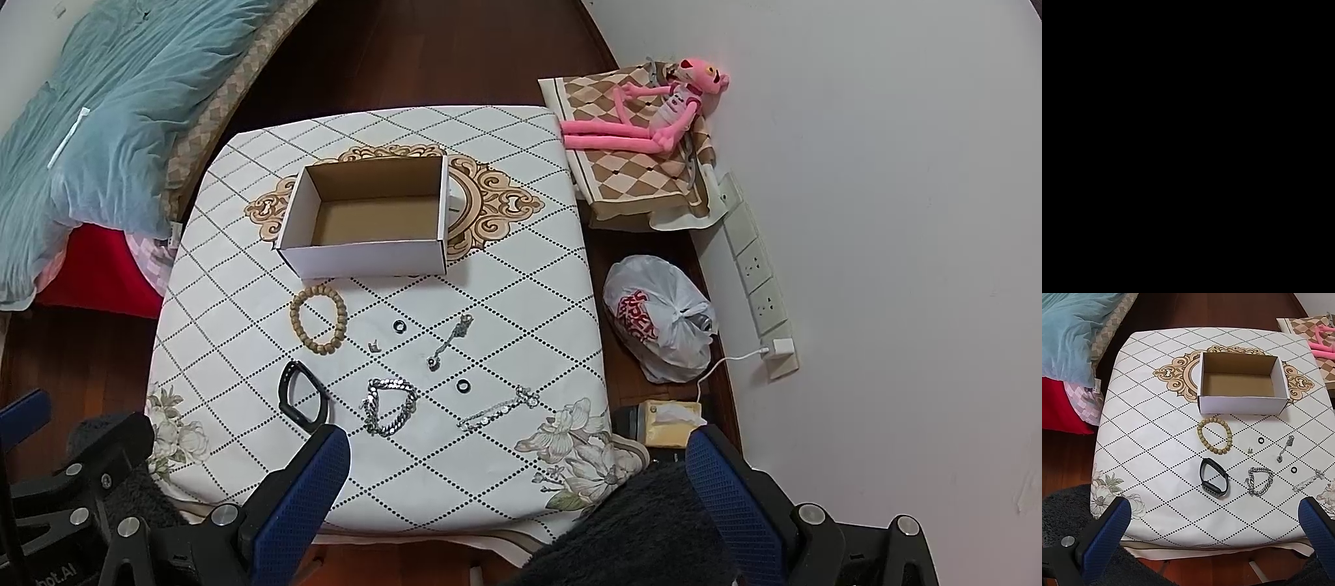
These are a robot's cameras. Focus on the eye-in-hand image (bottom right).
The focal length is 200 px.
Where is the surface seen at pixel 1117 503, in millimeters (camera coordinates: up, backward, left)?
(-34, -100, 38)

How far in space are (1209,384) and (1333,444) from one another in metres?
0.33

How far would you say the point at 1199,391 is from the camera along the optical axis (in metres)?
0.38

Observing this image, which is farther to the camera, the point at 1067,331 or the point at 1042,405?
the point at 1042,405

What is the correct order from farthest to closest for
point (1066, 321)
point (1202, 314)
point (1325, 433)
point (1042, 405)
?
point (1202, 314), point (1042, 405), point (1066, 321), point (1325, 433)

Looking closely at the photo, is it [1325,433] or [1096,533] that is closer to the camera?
[1096,533]

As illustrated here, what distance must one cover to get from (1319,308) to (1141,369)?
48.74 inches

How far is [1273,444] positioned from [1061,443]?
105.8cm

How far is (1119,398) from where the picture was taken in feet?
1.55

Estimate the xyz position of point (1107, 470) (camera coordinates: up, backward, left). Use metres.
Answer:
(-0.065, -0.407, 0.173)

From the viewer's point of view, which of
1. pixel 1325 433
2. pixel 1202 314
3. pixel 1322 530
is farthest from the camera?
pixel 1202 314

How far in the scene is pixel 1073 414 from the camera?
62.1 cm

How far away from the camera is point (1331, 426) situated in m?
0.40

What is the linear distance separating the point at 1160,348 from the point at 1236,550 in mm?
539

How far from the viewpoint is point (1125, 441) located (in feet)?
1.41

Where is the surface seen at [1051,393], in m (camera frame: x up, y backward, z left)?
(0.146, -0.546, 0.452)

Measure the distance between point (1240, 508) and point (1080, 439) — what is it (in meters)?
0.91

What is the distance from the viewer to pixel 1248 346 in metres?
0.51

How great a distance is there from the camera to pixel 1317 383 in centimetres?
44.4

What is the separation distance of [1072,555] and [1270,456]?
0.39 meters

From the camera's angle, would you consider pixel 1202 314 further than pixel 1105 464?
Yes

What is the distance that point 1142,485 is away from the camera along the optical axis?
38.9 centimetres

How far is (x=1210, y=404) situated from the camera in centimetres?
39.7
